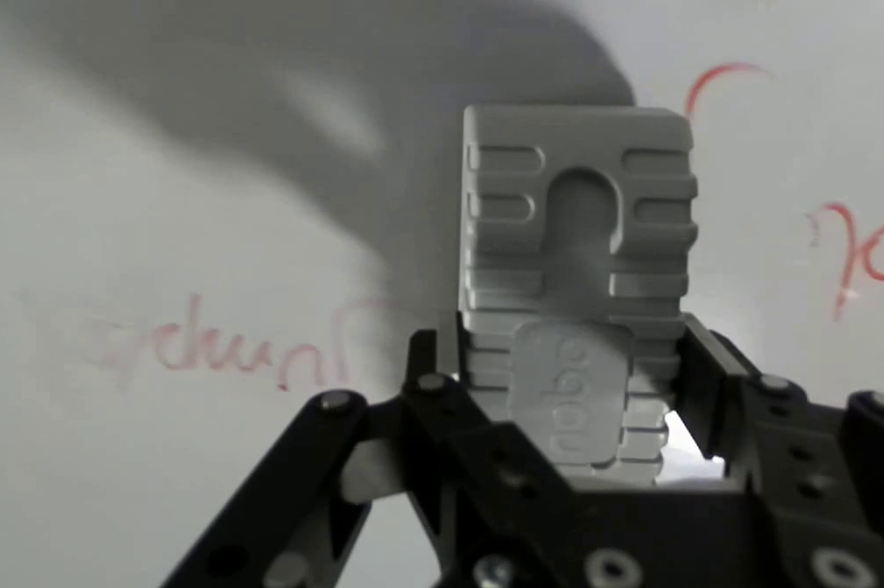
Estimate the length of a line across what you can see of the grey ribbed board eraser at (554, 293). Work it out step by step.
True span ≈ 5.4 cm
Edge pixels: (460, 290), (680, 297)
Span in the image = √((680 - 460)² + (297 - 290)²) = 220 px
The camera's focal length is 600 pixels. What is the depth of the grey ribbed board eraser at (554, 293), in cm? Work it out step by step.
Distance from the camera = focal length · true span / span in the image = 600 · 5.4 / 220 = 14.7 cm
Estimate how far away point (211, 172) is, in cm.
19.1
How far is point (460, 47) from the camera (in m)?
0.180
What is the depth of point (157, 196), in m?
0.194
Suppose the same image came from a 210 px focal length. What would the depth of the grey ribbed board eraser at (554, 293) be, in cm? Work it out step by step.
Distance from the camera = focal length · true span / span in the image = 210 · 5.4 / 220 = 5.2 cm
